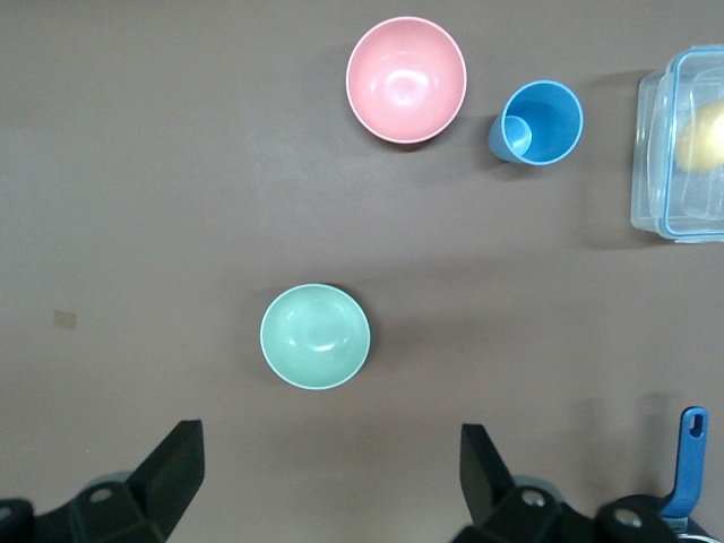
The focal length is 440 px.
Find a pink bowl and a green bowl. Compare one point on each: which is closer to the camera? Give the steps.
Pink bowl: at (405, 68), depth ≈ 52.4 cm
Green bowl: at (315, 328), depth ≈ 58.5 cm
Comparison: 52.4 < 58.5
Closer: pink bowl
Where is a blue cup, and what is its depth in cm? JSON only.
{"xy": [536, 129], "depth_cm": 53.0}
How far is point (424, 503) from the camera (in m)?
0.626
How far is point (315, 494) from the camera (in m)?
0.626
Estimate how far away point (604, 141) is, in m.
0.548
